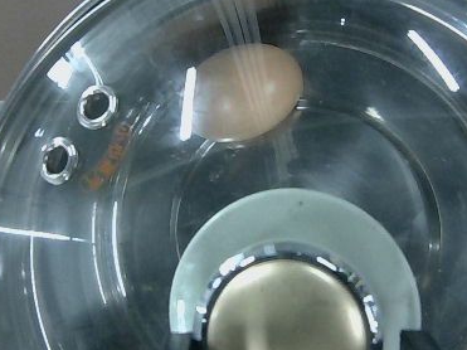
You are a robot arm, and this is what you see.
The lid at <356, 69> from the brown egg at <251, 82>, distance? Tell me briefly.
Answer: About 4.8 cm.
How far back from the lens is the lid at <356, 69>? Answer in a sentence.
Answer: It's about 26.3 cm away.
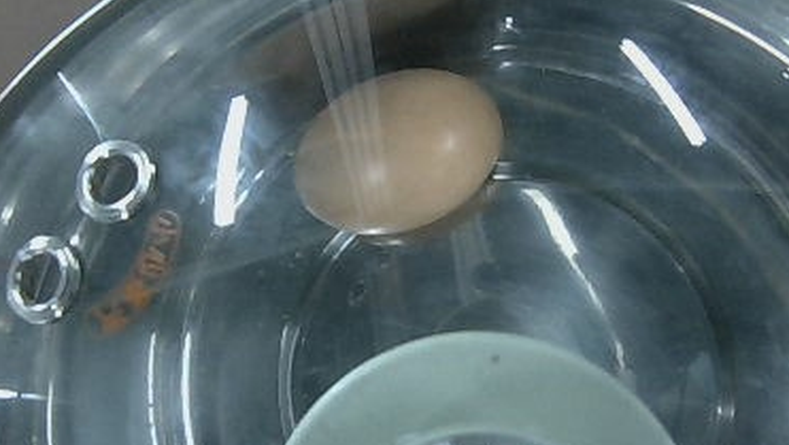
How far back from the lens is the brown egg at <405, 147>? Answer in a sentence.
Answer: It's about 26.0 cm away.
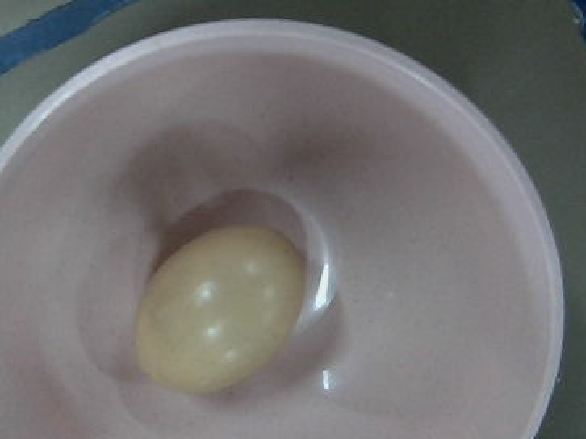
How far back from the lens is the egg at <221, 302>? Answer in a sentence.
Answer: It's about 21.2 cm away.
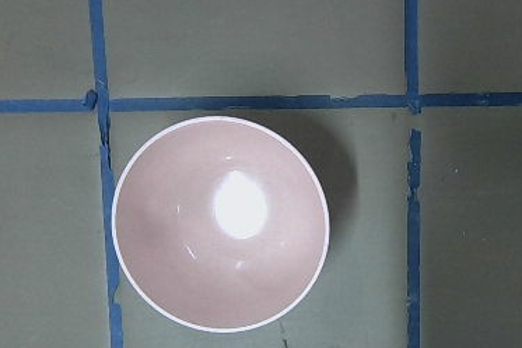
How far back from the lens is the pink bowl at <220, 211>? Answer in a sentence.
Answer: It's about 49.8 cm away.
